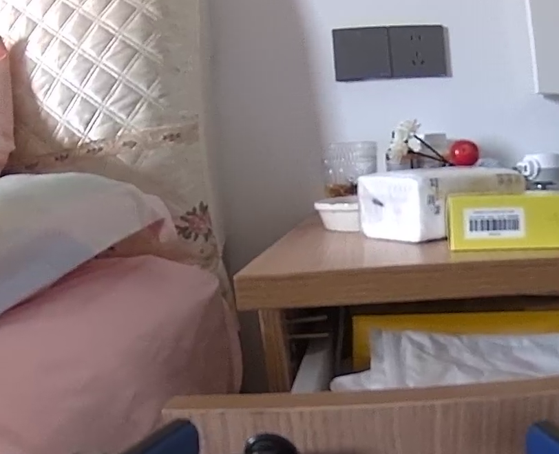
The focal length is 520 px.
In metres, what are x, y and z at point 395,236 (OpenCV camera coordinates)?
(0.100, 0.007, 0.432)

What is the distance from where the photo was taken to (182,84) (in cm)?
69.5

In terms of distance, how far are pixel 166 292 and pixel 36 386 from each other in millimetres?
238

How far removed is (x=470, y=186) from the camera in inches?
16.57

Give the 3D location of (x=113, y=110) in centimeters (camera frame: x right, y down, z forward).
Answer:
(-23.6, -16.7, 67.9)

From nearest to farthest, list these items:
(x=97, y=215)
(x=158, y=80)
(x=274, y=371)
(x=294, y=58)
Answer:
(x=274, y=371), (x=97, y=215), (x=158, y=80), (x=294, y=58)

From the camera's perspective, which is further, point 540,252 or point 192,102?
point 192,102

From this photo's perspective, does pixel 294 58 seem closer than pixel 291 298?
No

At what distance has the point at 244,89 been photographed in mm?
799

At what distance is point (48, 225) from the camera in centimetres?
42.1

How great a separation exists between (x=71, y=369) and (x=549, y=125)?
0.756 meters

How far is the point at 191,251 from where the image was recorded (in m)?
0.702

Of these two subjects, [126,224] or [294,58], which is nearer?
[126,224]

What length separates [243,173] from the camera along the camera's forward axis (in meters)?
0.813

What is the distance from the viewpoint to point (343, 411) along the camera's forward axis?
198 mm

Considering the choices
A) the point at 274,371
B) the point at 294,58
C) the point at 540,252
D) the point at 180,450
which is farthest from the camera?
the point at 294,58

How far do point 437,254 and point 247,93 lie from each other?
1.735ft

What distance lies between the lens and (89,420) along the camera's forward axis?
0.306 meters

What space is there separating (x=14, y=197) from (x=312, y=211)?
1.579 ft

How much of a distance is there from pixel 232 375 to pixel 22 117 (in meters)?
0.502

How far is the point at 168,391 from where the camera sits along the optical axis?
41.7cm

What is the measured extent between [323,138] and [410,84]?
0.529ft

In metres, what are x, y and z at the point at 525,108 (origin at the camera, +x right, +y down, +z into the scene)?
(0.384, -0.204, 0.737)
